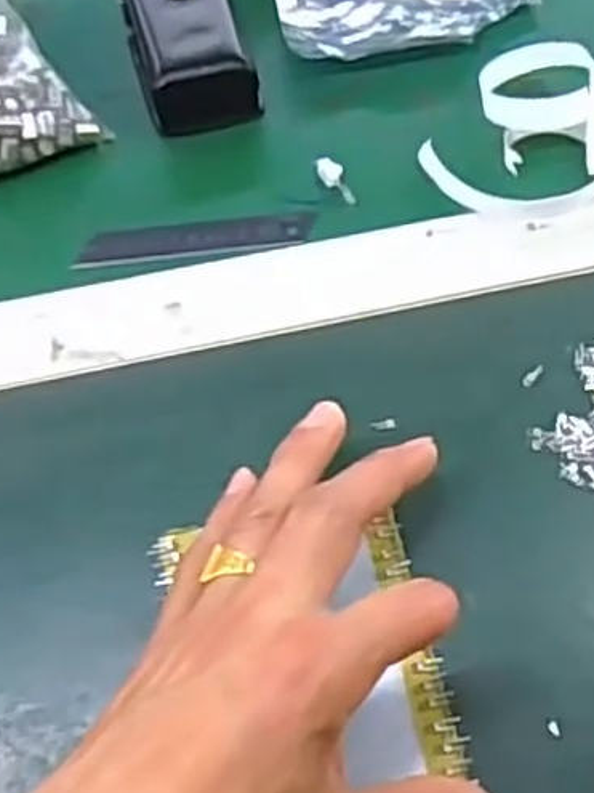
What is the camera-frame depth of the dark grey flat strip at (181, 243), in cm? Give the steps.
Edges: (79, 253), (312, 228)
Actual size across the line of sight: about 10.0 cm
Size in pixels = sqrt((312 - 79)^2 + (253 - 228)^2) = 234 px
Focal length: about 1020 px
Depth = focal length * actual size / size in pixels = 1020 * 10.0 / 234 = 43.6 cm
